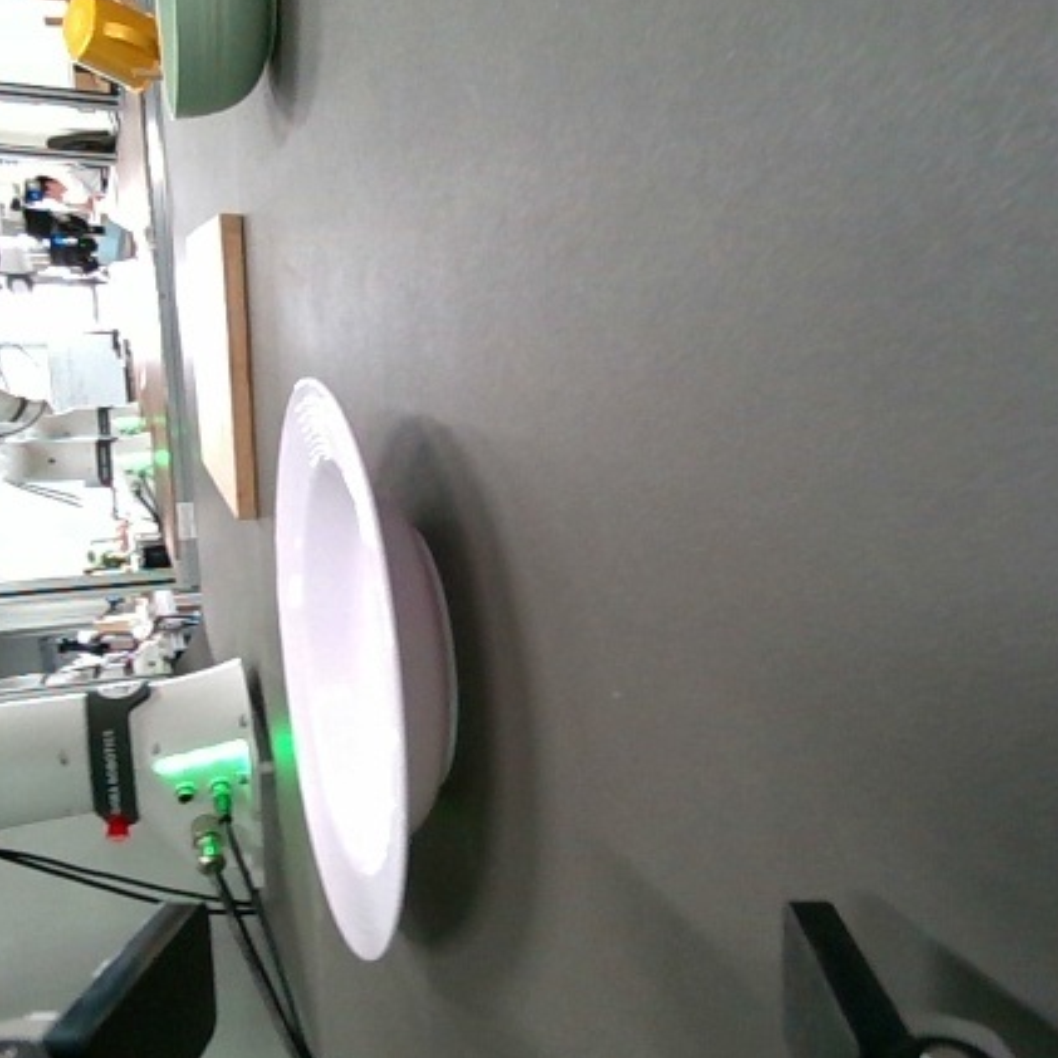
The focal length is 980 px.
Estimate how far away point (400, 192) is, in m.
0.350
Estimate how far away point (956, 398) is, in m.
0.132
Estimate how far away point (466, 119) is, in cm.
28.6
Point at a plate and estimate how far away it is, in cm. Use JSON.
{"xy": [338, 767], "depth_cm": 43.3}
